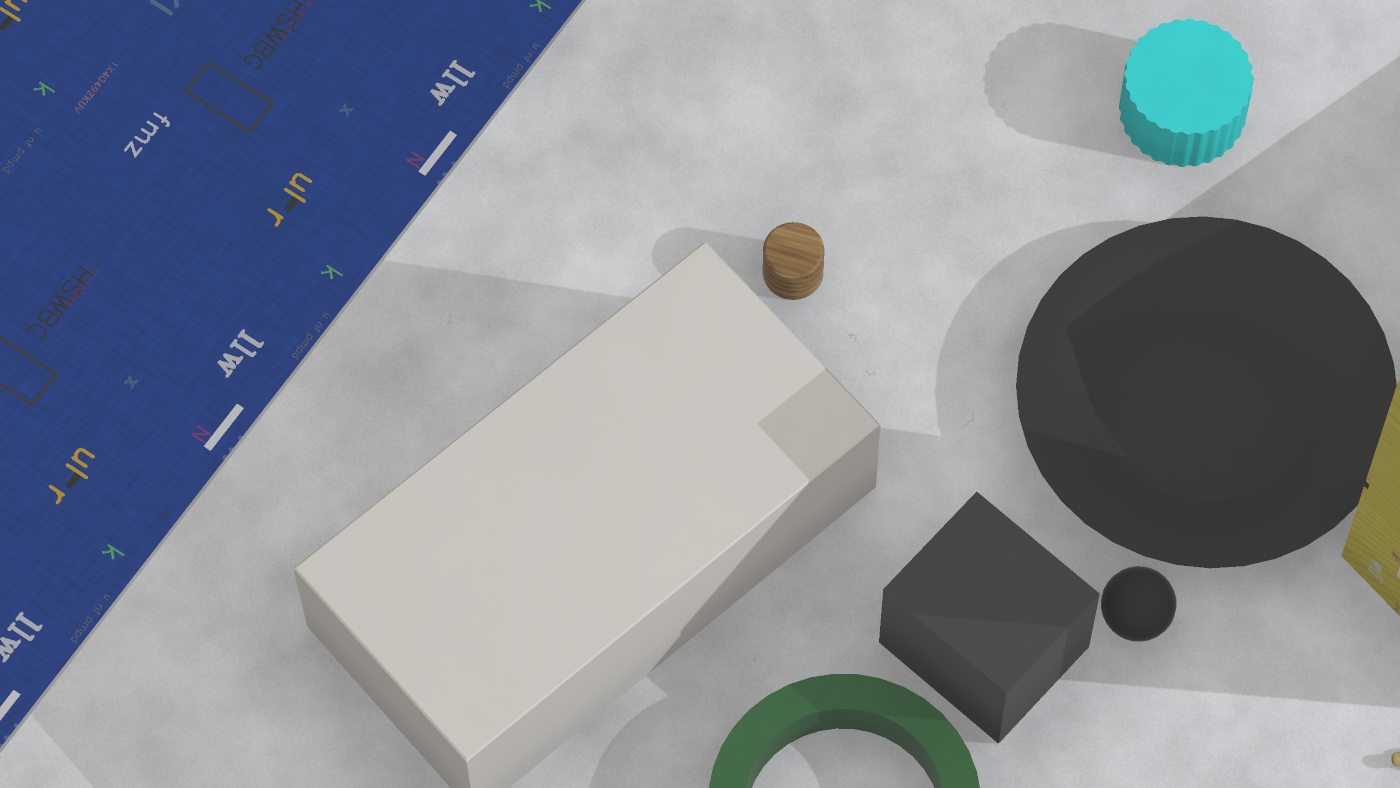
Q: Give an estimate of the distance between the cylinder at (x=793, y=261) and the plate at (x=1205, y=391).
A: 0.17 meters
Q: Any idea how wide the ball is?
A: 0.03 meters
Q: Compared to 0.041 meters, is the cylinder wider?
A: No
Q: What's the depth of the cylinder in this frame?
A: 1.94 meters
